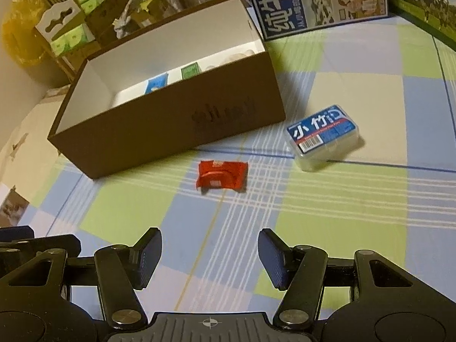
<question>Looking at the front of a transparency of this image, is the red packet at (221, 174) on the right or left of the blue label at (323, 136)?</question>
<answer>left</answer>
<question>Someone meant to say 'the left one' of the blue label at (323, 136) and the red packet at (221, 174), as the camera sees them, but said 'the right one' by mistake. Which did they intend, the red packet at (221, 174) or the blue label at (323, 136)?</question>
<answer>the red packet</answer>
